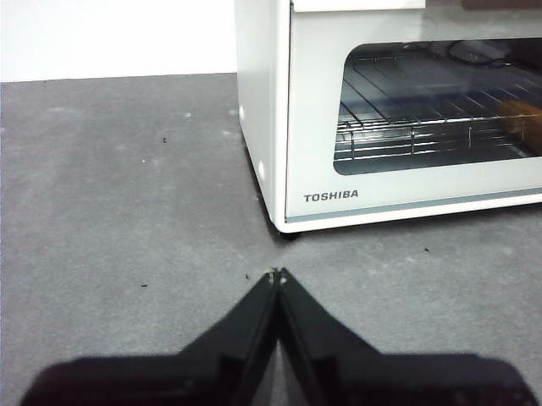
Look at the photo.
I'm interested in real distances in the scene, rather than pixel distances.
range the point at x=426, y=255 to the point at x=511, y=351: 0.090 m
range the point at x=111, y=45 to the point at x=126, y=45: 0.024 m
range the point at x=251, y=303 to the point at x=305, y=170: 0.166 m
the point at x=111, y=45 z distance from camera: 0.649 m
